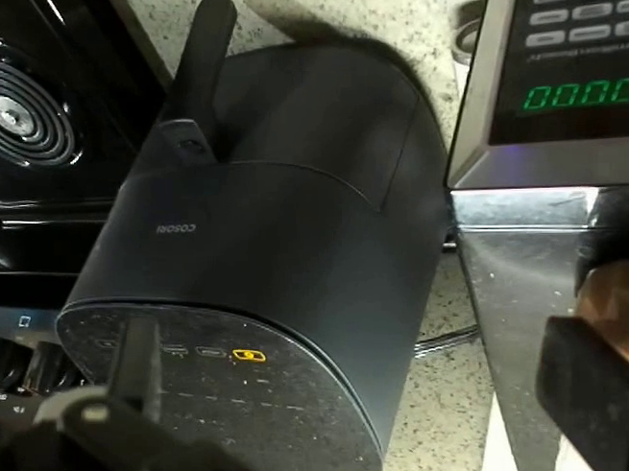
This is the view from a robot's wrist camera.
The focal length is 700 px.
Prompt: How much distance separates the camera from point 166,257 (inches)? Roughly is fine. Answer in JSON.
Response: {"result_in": 20}

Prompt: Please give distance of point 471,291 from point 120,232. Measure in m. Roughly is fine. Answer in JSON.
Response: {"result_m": 0.29}

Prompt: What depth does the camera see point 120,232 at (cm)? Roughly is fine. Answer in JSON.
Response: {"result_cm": 55}

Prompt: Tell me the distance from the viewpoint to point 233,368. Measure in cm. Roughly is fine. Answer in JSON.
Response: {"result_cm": 50}

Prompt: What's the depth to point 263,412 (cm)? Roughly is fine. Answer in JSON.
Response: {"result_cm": 54}

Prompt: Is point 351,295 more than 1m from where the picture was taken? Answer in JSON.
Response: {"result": false}

